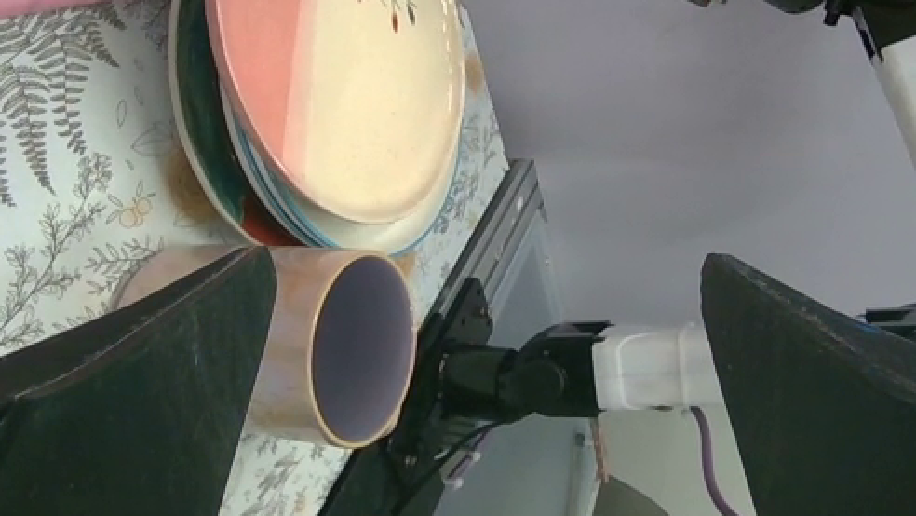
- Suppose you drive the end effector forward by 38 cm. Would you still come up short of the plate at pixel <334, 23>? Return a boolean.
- false
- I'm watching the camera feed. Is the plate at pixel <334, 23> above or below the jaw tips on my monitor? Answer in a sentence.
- In the photo, the plate at pixel <334, 23> is above the jaw tips.
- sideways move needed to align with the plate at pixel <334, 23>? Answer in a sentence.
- It comes to 8.6 cm to the left.
